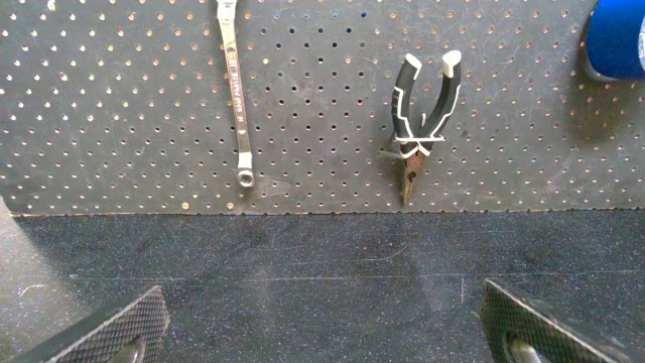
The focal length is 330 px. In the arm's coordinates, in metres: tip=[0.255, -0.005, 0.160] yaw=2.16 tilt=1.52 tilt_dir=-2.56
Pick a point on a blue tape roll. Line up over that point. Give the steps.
Blue tape roll: pixel (617, 28)
Going straight down, the gripper lands: below the image
Gap right in the image ≈ 0.237 m
Gap up in the image ≈ 0.250 m
Image right, in the arm's axes = (cos(yaw), sin(yaw)) = (cos(2.16), sin(2.16)) = (-0.556, 0.831)
Image up, in the arm's axes = (-sin(yaw), cos(yaw)) = (-0.831, -0.556)
Move = gap right × image right + gap up × image up = 0.237 × (-0.556, 0.831) + 0.250 × (-0.831, -0.556) = (-0.340, 0.058) m
Goal = tip + move = (0.255, -0.005) + (-0.340, 0.058) = (-0.085, 0.053) m
Distance to move = √((-0.340)² + 0.058²) = 0.345 m
Lined up already (within 0.02 m)? 0.345 ≥ 0.02, so no
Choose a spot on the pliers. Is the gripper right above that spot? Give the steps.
Pliers: pixel (417, 135)
Going straight down, the gripper lands: below the image
Gap right in the image ≈ 0.083 m
Gap up in the image ≈ 0.234 m
Image right, in the arm's axes = (cos(yaw), sin(yaw)) = (cos(2.16), sin(2.16)) = (-0.556, 0.831)
Image up, in the arm's axes = (-sin(yaw), cos(yaw)) = (-0.831, -0.556)
Move = gap right × image right + gap up × image up = 0.083 × (-0.556, 0.831) + 0.234 × (-0.831, -0.556) = (-0.241, -0.061) m
Goal = tip + move = (0.255, -0.005) + (-0.241, -0.061) = (0.014, -0.066) m
Distance to move = √((-0.241)² + (-0.061)²) = 0.249 m
Lined up (within 0.02 m)? 0.249 ≥ 0.02, so no
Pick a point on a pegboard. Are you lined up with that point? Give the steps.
Pegboard: pixel (119, 142)
Going straight down, the gripper lands: below the image
Gap right in the image ≈ -0.221 m
Gap up in the image ≈ 0.238 m
Image right, in the arm's axes = (cos(yaw), sin(yaw)) = (cos(2.16), sin(2.16)) = (-0.556, 0.831)
Image up, in the arm's axes = (-sin(yaw), cos(yaw)) = (-0.831, -0.556)
Move = gap right × image right + gap up × image up = -0.221 × (-0.556, 0.831) + 0.238 × (-0.831, -0.556) = (-0.075, -0.316) m
Goal = tip + move = (0.255, -0.005) + (-0.075, -0.316) = (0.180, -0.321) m
Distance to move = √((-0.075)² + (-0.316)²) = 0.325 m
Lined up (within 0.02 m)? 0.325 ≥ 0.02, so no
